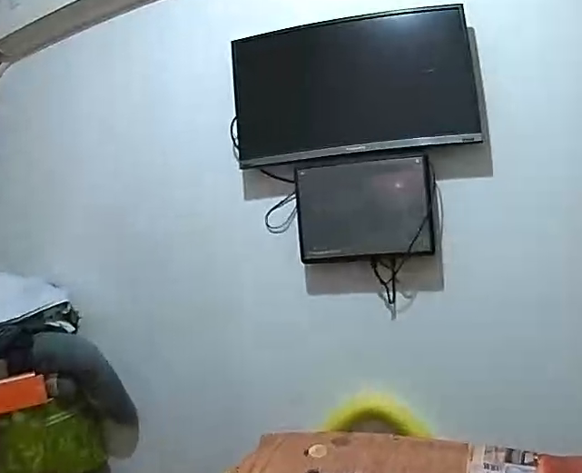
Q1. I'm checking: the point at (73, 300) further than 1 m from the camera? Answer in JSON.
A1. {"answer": true}

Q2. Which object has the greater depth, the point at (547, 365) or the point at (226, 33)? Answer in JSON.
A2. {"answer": "point at (226, 33)"}

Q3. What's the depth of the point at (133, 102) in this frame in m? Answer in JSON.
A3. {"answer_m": 1.98}

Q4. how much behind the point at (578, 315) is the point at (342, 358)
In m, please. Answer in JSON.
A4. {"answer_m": 0.23}

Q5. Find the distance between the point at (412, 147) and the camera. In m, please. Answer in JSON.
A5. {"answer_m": 1.59}

